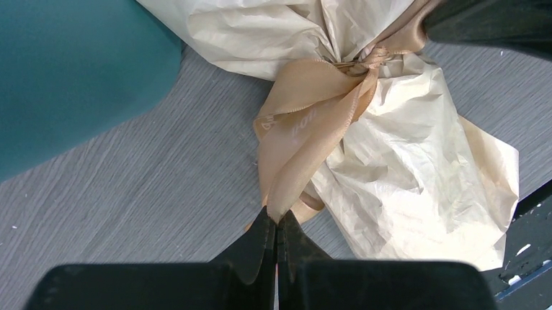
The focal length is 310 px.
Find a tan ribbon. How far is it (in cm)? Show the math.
Pixel: (322, 93)
Opposite edges: (284, 65), (362, 113)
Size in the image = sqrt((362 - 284)^2 + (113 - 65)^2) = 92 px
Physical size: about 4.5 cm
Depth = focal length * physical size / size in the image = 310 * 4.5 / 92 = 15.2 cm
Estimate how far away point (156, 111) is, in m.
0.213
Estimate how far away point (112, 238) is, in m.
0.259
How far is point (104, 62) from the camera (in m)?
0.112
